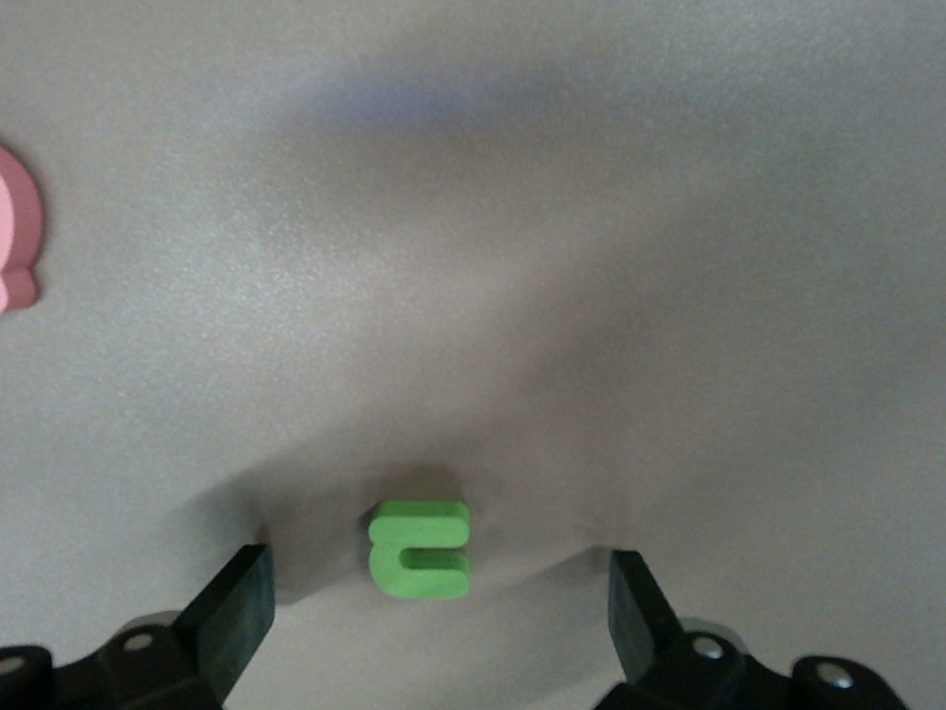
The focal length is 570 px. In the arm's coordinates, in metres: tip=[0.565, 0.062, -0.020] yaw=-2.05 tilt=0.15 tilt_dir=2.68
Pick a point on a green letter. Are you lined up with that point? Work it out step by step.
Green letter: pixel (420, 549)
Where the gripper would land: (441, 578)
Offset right in the image ~ -0.004 m
Offset up in the image ~ 0.018 m
Image right, in the arm's axes = (cos(yaw), sin(yaw)) = (cos(-2.05), sin(-2.05)) = (-0.461, -0.887)
Image up, in the arm's axes = (-sin(yaw), cos(yaw)) = (0.887, -0.461)
Move = offset right * image right + offset up * image up = -0.004 * (-0.461, -0.887) + 0.018 * (0.887, -0.461) = (0.018, -0.005) m
Goal = tip + move = (0.565, 0.062) + (0.018, -0.005) = (0.583, 0.057) m
Length of the move = sqrt(0.018**2 + (-0.005)**2) = 0.019 m
Lined up (within 0.02 m)? 0.019 < 0.02, so yes
